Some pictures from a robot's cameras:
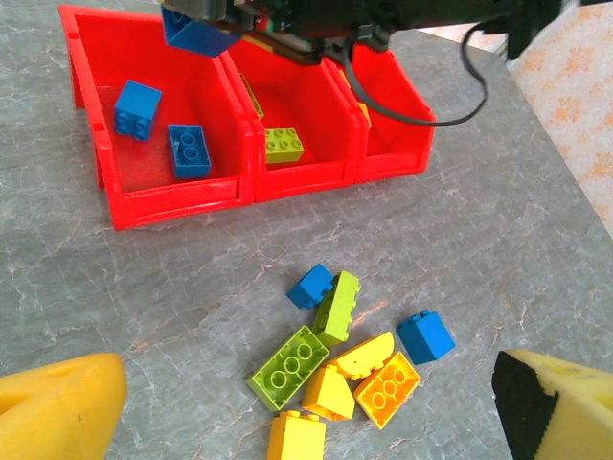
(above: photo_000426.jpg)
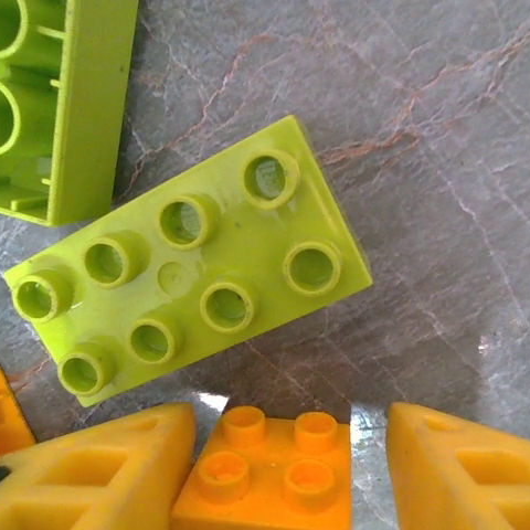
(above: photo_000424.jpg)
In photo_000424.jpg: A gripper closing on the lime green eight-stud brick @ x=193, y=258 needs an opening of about 3.1 centimetres.
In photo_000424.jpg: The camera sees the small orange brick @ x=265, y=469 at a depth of 7.9 centimetres.
